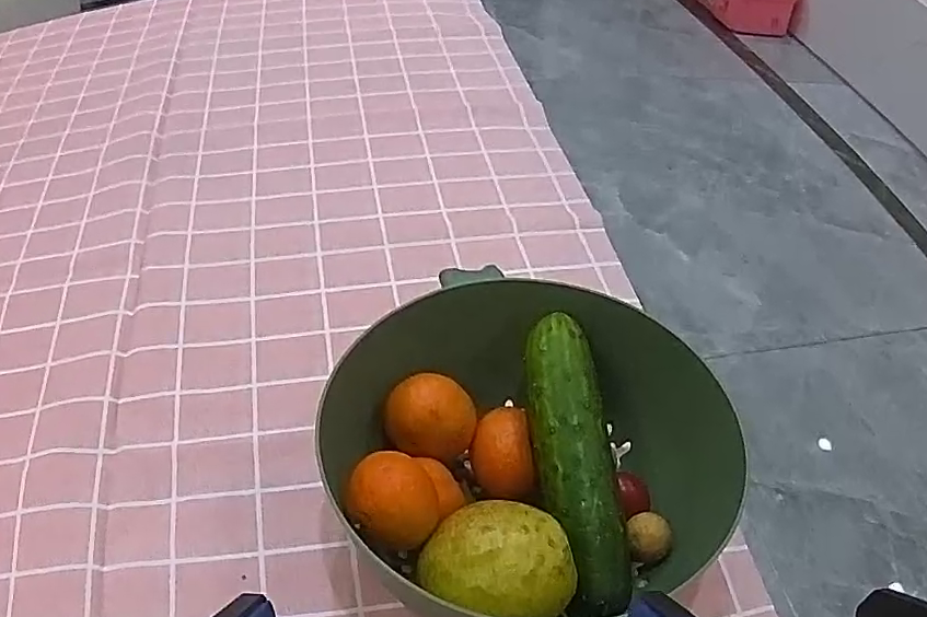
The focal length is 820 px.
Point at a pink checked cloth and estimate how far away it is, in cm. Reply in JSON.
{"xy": [42, 437], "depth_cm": 44.6}
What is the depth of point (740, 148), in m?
1.45
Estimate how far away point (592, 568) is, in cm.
36.8
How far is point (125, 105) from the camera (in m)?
0.70
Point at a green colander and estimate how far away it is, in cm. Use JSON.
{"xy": [467, 328], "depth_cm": 43.1}
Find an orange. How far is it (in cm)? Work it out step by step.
Pixel: (431, 417)
Opposite edges: (386, 404), (475, 427)
Size in the image = √((475 − 386)² + (427 − 404)²) = 92 px
Physical size ≈ 4.6 cm
Depth = focal length × physical size ÷ size in the image = 820 × 4.6 ÷ 92 = 41.0 cm
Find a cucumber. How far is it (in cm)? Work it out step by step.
Pixel: (570, 441)
Opposite edges: (536, 472), (612, 459)
Size in the image = √((612 − 536)² + (472 − 459)²) = 77 px
Physical size ≈ 3.7 cm
Depth = focal length × physical size ÷ size in the image = 820 × 3.7 ÷ 77 = 39.4 cm
